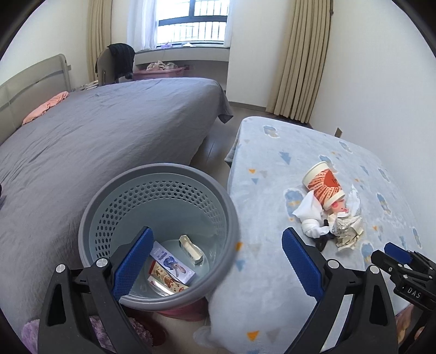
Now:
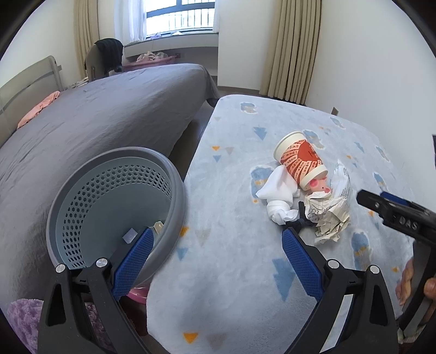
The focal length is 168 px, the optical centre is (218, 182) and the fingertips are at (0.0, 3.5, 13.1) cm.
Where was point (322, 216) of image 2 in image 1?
[344, 230]
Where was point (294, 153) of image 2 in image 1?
[321, 180]
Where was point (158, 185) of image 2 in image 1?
[195, 202]
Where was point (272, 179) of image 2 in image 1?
[306, 201]
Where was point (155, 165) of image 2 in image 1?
[198, 184]
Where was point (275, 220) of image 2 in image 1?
[310, 234]
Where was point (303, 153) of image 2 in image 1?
[328, 180]
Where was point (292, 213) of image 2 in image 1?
[325, 229]
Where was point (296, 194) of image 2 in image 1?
[321, 213]
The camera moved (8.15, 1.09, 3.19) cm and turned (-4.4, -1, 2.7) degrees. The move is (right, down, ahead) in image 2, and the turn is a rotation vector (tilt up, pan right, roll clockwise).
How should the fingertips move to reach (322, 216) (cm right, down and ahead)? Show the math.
Same point in image 1: (344, 230)
Lens distortion: too large to triangulate
Depth by eye ≈ 16.3 cm
Right of the camera ≈ 12.0 cm
Down from the camera ≈ 3.9 cm
Offset = (right, down, depth) - fingertips = (12.0, 3.9, 16.3) - (0.0, 3.5, 13.1) = (12.0, 0.4, 3.2) cm
Between the fingers? no
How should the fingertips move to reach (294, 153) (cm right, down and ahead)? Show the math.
Same point in image 1: (321, 180)
Lens distortion: too large to triangulate
Depth by eye ≈ 23.8 cm
Right of the camera ≈ 11.8 cm
Down from the camera ≈ -4.5 cm
Offset = (right, down, depth) - fingertips = (11.8, -4.5, 23.8) - (0.0, 3.5, 13.1) = (11.8, -8.0, 10.7) cm
Between the fingers? no
